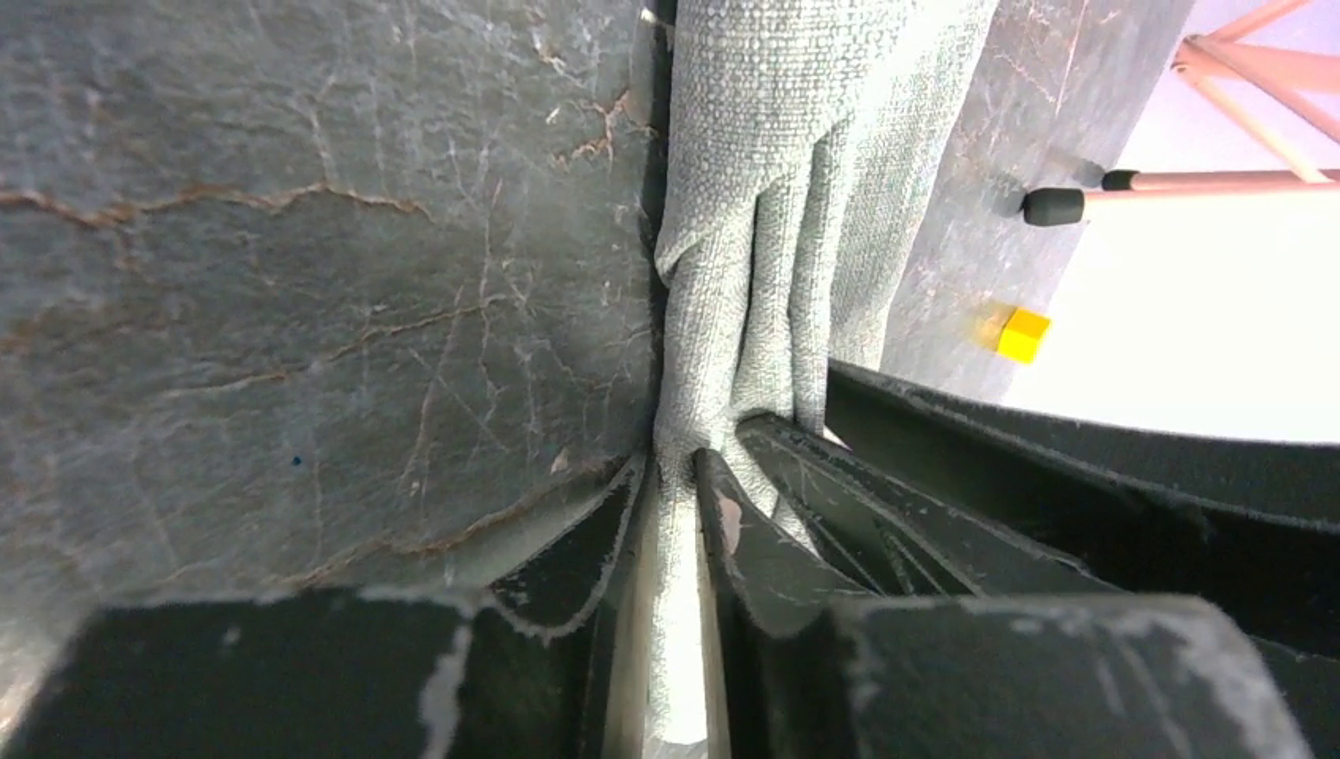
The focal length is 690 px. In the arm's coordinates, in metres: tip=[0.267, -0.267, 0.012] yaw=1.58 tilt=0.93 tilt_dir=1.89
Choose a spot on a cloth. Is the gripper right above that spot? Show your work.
Cloth: pixel (816, 83)
Where the gripper would land: (671, 466)
Error right in the picture ~ 0.016 m
Error up in the picture ~ 0.078 m
Picture right, in the arm's axes = (cos(yaw), sin(yaw)) = (cos(1.58), sin(1.58)) = (-0.009, 1.000)
Picture up, in the arm's axes = (-sin(yaw), cos(yaw)) = (-1.000, -0.009)
Move = error right * picture right + error up * picture up = 0.016 * (-0.009, 1.000) + 0.078 * (-1.000, -0.009) = (-0.078, 0.015) m
Goal = tip + move = (0.267, -0.267) + (-0.078, 0.015) = (0.189, -0.252) m
Distance to move = sqrt((-0.078)**2 + 0.015**2) = 0.079 m
Lined up (within 0.02 m)? 0.079 >= 0.02, so no
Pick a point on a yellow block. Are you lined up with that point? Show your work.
Yellow block: pixel (1026, 324)
Where the gripper would land: (671, 466)
Error right in the picture ~ 0.384 m
Error up in the picture ~ -0.149 m, ignoring height (the point only appears above the landing spot because of the viewpoint)
Picture right, in the arm's axes = (cos(yaw), sin(yaw)) = (cos(1.58), sin(1.58)) = (-0.009, 1.000)
Picture up, in the arm's axes = (-sin(yaw), cos(yaw)) = (-1.000, -0.009)
Move = error right * picture right + error up * picture up = 0.384 * (-0.009, 1.000) + (-0.149) * (-1.000, -0.009) = (0.146, 0.385) m
Goal = tip + move = (0.267, -0.267) + (0.146, 0.385) = (0.413, 0.118) m
Distance to move = sqrt(0.146**2 + 0.385**2) = 0.412 m
Lined up (within 0.02 m)? 0.412 >= 0.02, so no
